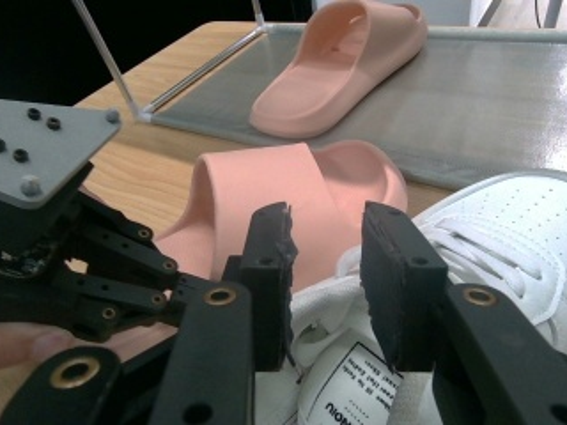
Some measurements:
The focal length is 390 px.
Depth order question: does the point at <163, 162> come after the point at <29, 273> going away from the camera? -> Yes.
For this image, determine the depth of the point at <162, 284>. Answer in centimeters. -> 20.0 cm.
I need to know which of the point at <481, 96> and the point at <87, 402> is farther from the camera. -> The point at <481, 96>.
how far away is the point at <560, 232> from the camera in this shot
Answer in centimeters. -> 17.2 cm.
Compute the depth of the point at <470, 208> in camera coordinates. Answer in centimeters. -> 19.4 cm.
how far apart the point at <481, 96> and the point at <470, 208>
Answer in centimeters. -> 21.1 cm.
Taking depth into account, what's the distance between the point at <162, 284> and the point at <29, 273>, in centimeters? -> 6.0 cm.
